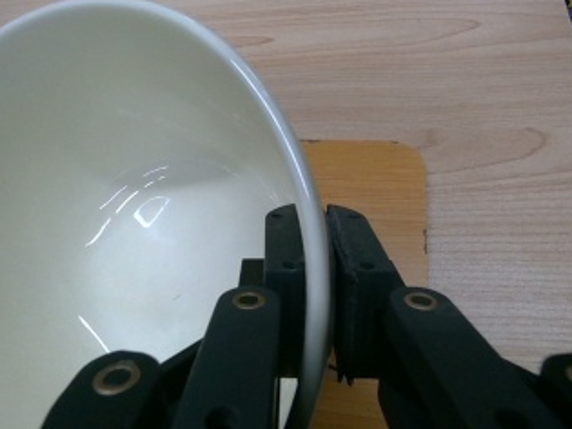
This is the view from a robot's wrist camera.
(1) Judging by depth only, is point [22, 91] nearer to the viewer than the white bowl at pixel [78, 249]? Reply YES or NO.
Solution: YES
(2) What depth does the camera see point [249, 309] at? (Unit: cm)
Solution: 6.7 centimeters
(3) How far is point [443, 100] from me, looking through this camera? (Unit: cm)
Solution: 17.0 centimeters
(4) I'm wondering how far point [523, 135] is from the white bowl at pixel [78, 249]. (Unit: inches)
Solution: 7.5 inches
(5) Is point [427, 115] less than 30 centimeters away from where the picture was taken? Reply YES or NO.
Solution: YES
